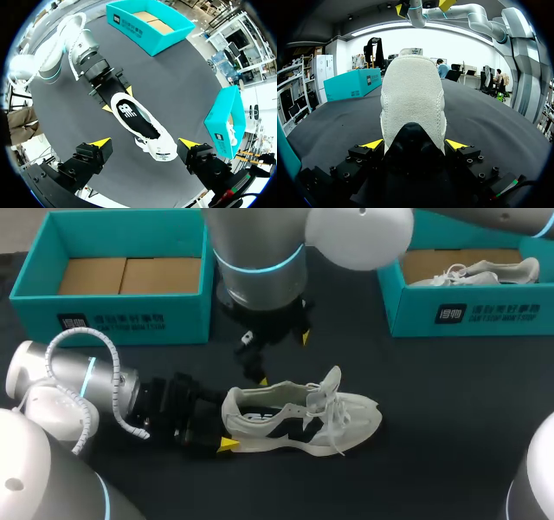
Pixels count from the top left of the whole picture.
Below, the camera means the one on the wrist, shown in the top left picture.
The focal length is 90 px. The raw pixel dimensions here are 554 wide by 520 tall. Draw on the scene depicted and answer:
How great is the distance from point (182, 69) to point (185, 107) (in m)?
0.182

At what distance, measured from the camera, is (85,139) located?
28.0cm

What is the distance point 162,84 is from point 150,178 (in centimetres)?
42.6

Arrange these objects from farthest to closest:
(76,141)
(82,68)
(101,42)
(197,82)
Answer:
(197,82) > (101,42) > (76,141) > (82,68)

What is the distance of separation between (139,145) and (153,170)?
14.6cm

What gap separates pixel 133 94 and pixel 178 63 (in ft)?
0.888

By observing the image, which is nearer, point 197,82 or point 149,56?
point 149,56

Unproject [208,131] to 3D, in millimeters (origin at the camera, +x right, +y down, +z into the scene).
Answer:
(349, 137, 398)

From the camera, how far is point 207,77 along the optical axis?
0.424 metres

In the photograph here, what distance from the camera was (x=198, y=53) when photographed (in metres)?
0.427

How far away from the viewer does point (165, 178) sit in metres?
0.337

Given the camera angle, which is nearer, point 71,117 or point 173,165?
point 71,117

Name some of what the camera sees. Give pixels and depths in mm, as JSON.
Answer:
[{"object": "insole", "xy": [130, 113], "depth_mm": 289}]

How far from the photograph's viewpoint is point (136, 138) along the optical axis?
0.316 metres

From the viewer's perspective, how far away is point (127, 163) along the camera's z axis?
309 millimetres

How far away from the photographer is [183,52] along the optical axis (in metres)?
0.395

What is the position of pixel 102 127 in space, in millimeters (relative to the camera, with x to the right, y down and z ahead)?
(-155, 75, 300)

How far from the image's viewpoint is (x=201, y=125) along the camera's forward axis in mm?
391
